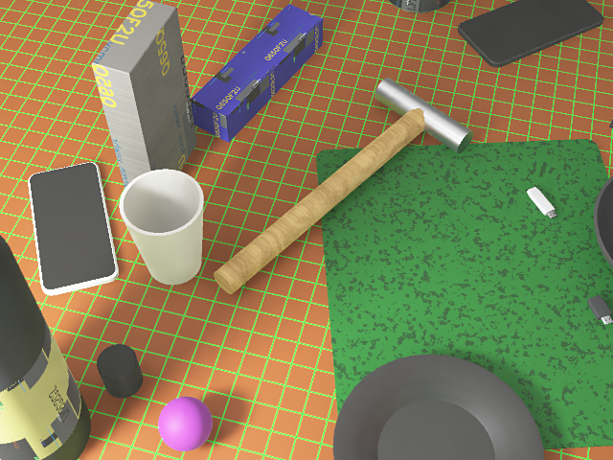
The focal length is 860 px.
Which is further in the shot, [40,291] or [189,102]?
[189,102]

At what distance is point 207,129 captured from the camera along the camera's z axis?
894mm

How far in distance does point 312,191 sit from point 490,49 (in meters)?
0.29

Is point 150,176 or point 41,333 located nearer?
point 41,333

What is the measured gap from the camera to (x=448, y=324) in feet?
2.50

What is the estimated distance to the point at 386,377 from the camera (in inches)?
28.23

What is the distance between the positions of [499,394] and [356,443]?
0.13m

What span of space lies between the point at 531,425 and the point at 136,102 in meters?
0.42

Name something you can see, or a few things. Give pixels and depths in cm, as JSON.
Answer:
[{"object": "phone", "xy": [72, 229], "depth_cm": 81.3}, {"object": "box", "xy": [257, 73], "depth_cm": 89.2}]

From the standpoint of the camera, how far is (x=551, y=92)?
0.93 meters

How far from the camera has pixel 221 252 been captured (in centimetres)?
80.8

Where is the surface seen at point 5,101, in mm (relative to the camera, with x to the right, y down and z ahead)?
(-323, -138, 922)

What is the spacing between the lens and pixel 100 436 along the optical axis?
0.70 meters

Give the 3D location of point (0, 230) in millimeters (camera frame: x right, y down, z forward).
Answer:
(-293, 0, 822)

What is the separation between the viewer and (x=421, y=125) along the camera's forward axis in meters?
0.88

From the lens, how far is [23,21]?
996mm

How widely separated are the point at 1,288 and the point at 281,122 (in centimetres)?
45.2

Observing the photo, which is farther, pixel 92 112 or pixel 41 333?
pixel 92 112
